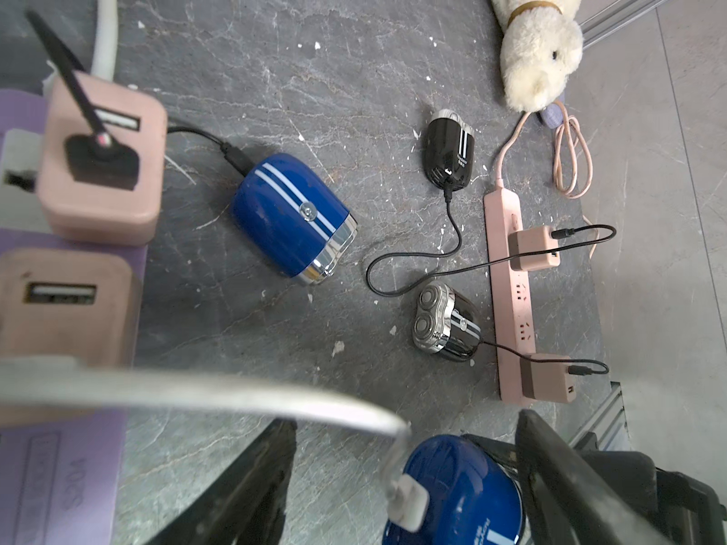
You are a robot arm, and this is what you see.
Estimate the left/right move needed to align the gripper with the purple power strip seen at [48, 502].
left by 11.8 cm
